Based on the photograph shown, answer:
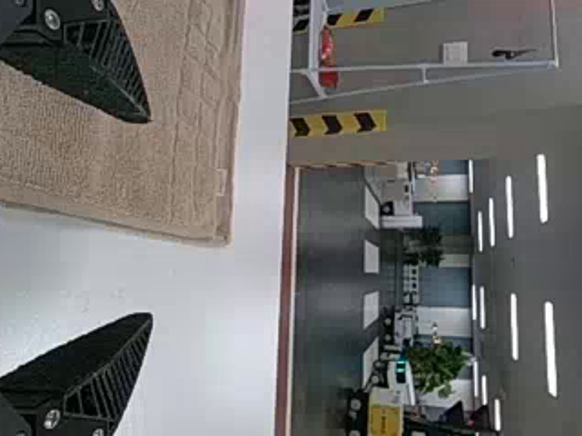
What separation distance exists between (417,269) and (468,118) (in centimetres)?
1051.5

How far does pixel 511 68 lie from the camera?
6.196 ft

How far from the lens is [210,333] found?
1.283 ft

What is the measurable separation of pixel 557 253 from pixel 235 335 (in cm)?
604.4

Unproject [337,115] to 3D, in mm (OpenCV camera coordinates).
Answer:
(263, -579, 2214)

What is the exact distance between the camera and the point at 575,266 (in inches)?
179.83

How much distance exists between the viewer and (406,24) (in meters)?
2.164

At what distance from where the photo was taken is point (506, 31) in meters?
1.973

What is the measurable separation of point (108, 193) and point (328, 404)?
4412 millimetres

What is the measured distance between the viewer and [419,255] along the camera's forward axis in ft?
39.285

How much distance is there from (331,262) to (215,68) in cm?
412.1

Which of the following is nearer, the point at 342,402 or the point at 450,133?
the point at 450,133

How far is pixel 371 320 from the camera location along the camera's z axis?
291.65 inches

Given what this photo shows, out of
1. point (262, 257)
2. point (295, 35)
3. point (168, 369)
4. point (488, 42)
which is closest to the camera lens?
point (168, 369)

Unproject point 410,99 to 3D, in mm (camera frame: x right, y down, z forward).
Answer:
(640, -639, 2085)

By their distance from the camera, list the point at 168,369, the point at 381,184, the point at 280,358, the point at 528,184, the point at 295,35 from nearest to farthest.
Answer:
1. the point at 168,369
2. the point at 295,35
3. the point at 280,358
4. the point at 528,184
5. the point at 381,184

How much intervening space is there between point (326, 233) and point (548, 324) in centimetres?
373.5

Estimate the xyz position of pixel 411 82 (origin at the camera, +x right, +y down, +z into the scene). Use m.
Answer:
(0.616, -0.690, 1.977)

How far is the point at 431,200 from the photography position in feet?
38.105

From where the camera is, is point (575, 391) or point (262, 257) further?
point (575, 391)

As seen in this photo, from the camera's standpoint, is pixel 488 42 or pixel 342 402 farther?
pixel 342 402

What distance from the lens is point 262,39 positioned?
51.7cm

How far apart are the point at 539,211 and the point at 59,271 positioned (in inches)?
277.62
